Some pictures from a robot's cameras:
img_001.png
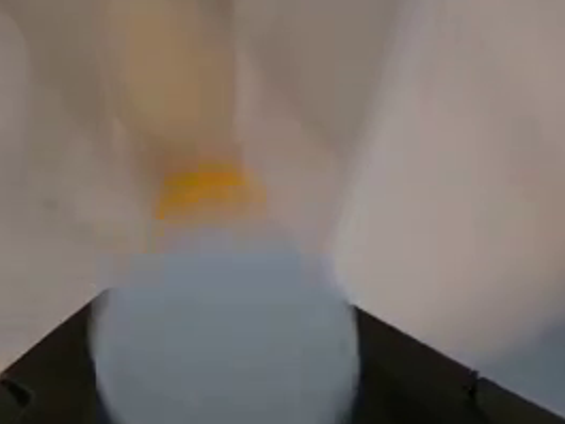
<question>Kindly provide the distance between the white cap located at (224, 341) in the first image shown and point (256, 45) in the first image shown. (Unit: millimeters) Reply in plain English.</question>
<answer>About 63 millimeters.</answer>
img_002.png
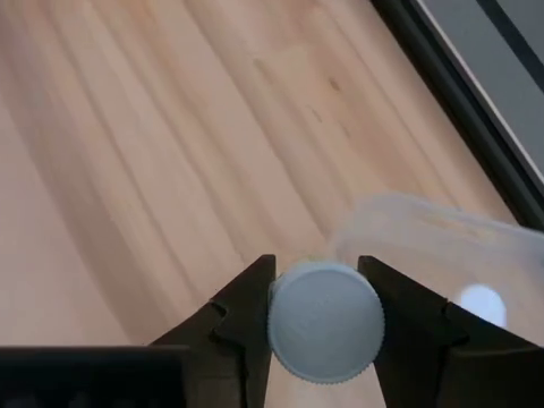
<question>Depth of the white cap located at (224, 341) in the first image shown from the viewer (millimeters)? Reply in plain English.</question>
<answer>The camera is 73 millimeters from the white cap located at (224, 341) in the first image shown.</answer>
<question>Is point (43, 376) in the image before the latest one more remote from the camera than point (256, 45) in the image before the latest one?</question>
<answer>no</answer>
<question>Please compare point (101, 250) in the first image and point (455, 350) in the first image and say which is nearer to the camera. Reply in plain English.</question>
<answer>Point (101, 250) in the first image is the nearer one.</answer>
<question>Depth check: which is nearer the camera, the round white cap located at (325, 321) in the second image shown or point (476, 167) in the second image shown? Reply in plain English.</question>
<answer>The round white cap located at (325, 321) in the second image shown, I think.</answer>
